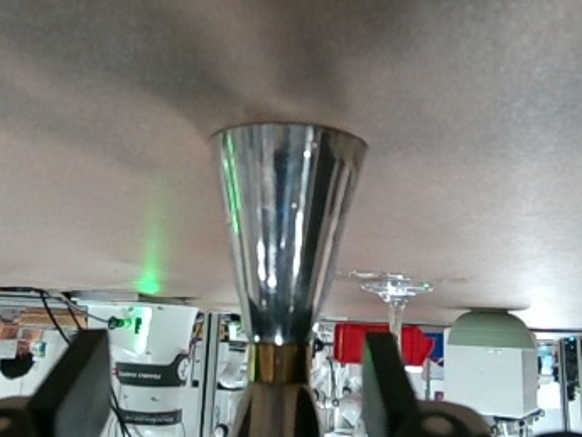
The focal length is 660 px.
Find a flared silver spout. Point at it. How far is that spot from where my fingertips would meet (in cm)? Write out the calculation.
Where the fingertips would meet: pixel (234, 386), depth: about 16.4 cm
Flared silver spout: pixel (291, 174), depth: about 15.4 cm
Ahead = object depth - fingertip depth = 15.4 - 16.4 = -1.0 cm
Right of the fingertips: about 1.4 cm
Down from the fingertips: about -5.4 cm
Distance = sqrt(ahead^2 + right^2 + down^2) = sqrt((-1.0)^2 + 1.4^2 + (-5.4)^2) = 5.7 cm
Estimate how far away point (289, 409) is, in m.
0.143
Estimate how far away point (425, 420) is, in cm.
11.4
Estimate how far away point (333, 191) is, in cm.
16.0
